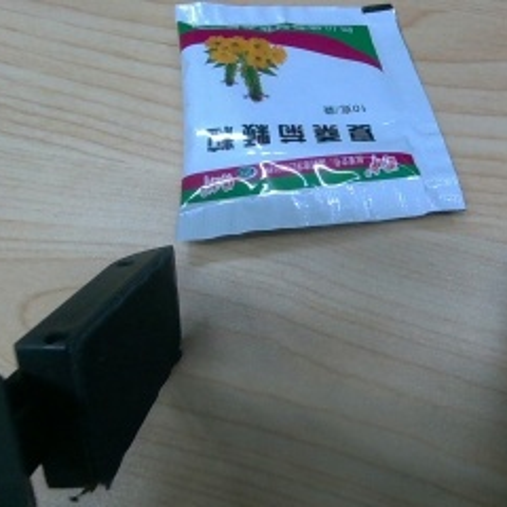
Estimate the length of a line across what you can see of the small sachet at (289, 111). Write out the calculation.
Physical size ~ 6.7 cm
Opposite edges: (185, 122), (425, 97)
Size in the image = sqrt((425 - 185)**2 + (122 - 97)**2) = 241 px
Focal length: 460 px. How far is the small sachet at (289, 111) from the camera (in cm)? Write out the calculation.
Depth = focal length * physical size / size in the image = 460 * 6.7 / 241 = 12.8 cm
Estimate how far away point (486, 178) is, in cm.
12.2
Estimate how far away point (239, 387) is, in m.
0.097
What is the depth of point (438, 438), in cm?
9.2
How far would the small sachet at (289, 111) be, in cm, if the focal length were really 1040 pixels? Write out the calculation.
Depth = focal length * physical size / size in the image = 1040 * 6.7 / 241 = 28.9 cm
